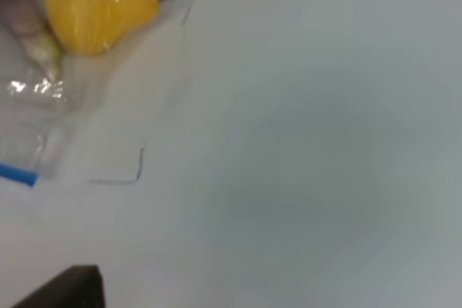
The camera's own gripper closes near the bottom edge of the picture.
Along the approach direction, how far must the gripper still advance to reach the yellow fruit located at <93, 5>, in centimeters? A rough figure will do.
Answer:
39 cm
how far left or right do the fingers have to go to be in line with the yellow fruit located at <93, 5>
Answer in centimeters. A rough figure will do.
Answer:
left by 16 cm
